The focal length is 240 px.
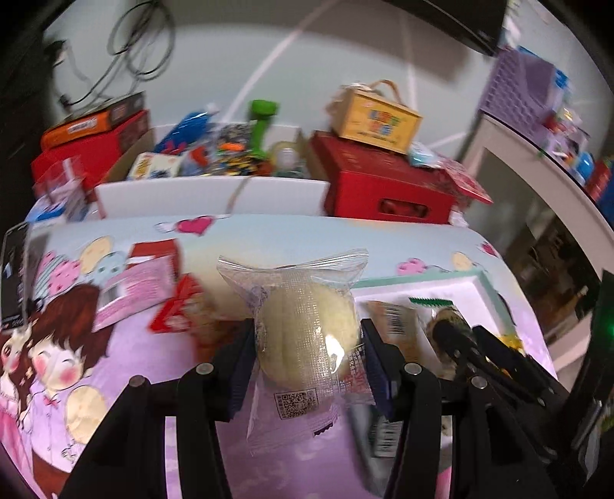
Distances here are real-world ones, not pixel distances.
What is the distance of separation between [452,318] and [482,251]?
371 mm

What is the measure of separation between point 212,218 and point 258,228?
0.225ft

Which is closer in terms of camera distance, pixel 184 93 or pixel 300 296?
pixel 300 296

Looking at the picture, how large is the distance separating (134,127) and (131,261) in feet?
1.314

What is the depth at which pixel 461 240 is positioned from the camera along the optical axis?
41.3 centimetres

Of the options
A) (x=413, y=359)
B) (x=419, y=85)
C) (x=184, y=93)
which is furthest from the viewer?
(x=419, y=85)

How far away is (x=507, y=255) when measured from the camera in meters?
1.263

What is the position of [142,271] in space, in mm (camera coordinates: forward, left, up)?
(185, 154, -7)

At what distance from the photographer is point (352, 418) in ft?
0.603

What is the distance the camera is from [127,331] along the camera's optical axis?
18.5cm

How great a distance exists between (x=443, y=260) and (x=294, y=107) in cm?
50.7

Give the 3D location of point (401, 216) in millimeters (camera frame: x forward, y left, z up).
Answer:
(476, -209, 103)

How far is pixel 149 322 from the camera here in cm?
20.0

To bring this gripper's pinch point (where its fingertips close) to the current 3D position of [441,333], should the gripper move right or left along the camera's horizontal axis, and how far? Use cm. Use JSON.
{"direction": "right", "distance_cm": 10.1}

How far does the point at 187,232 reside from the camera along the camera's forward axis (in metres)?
0.288

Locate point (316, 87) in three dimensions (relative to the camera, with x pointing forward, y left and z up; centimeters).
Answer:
(48.1, -2.7, 45.2)

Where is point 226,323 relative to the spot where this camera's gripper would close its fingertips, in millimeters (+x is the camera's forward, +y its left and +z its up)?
(65, 69, -18)

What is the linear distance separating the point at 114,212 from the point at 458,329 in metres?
0.492

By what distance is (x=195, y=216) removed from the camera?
0.314m

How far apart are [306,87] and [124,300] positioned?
1.956 ft

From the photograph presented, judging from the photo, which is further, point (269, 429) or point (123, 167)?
point (123, 167)

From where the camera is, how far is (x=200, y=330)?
17.2 centimetres

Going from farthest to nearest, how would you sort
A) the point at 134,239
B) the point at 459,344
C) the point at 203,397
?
1. the point at 134,239
2. the point at 459,344
3. the point at 203,397

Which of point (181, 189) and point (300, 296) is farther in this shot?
point (181, 189)

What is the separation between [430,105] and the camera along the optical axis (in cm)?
53.4

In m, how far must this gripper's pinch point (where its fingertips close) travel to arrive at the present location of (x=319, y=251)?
0.195

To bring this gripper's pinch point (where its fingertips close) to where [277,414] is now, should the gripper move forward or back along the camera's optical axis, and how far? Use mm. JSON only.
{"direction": "back", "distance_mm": 37}
